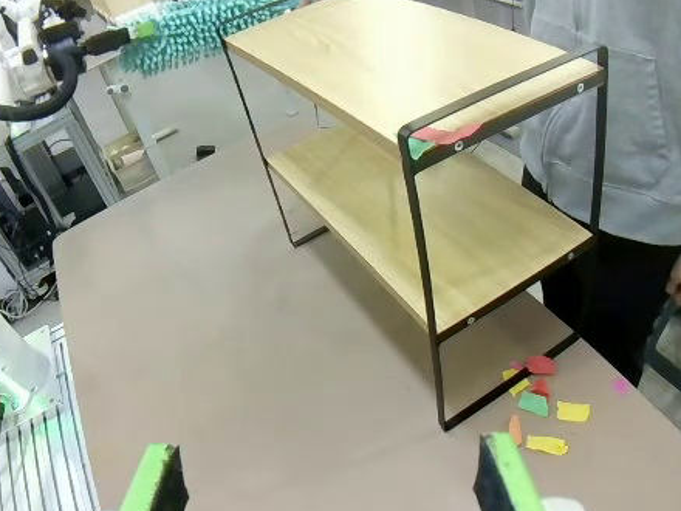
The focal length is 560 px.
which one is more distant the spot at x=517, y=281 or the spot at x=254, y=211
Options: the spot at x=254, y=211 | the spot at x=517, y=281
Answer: the spot at x=254, y=211
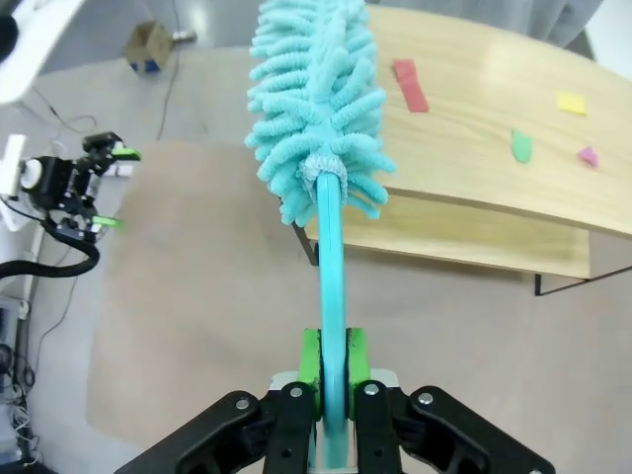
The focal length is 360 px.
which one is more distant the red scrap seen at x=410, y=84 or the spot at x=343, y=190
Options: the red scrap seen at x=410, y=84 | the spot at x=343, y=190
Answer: the red scrap seen at x=410, y=84
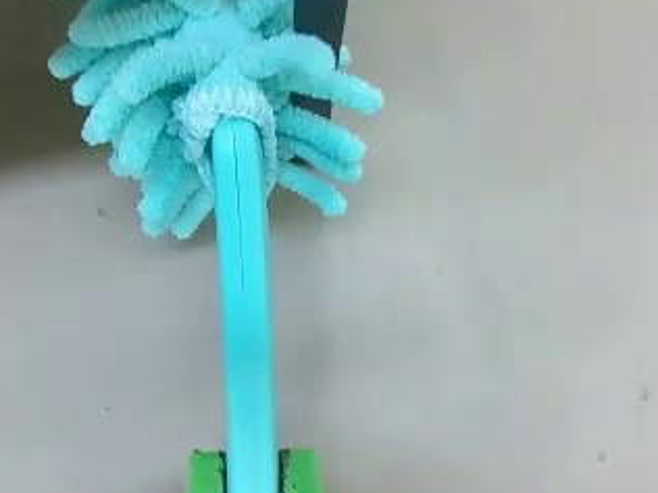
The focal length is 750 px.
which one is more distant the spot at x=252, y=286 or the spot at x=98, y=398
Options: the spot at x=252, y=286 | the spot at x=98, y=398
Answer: the spot at x=98, y=398
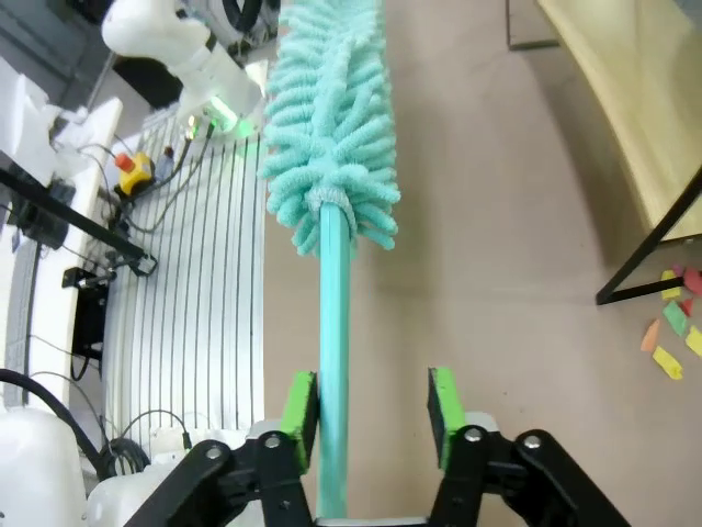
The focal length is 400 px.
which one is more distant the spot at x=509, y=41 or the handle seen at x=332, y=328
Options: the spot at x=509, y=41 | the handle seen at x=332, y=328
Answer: the spot at x=509, y=41
